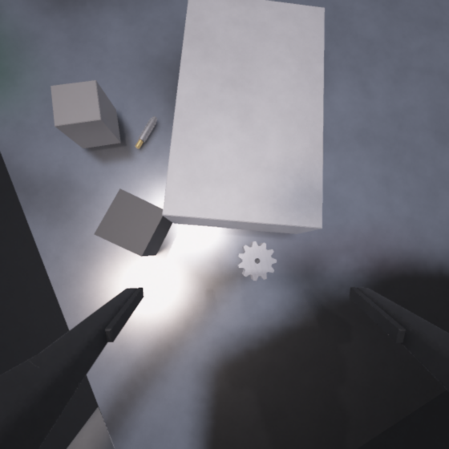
The horizontal and vertical correction to target the cube @ [134, 224] is 9.9 cm to the left and 0.9 cm up.
From the fingertips, the distance to the plug comes to 24.3 cm.
Depth aside, aligning with the box @ [248, 118] needs a move of 1.4 cm to the right and 11.3 cm up.
Only counting the approach direction, the box @ [248, 118] is forward of the fingertip plane by 13.7 cm.
You point straight at the cube @ [85, 114] after moving 15.8 cm to the left and 11.9 cm up.
The side offset from the fingertips to the gear works out to 3.2 cm to the right.
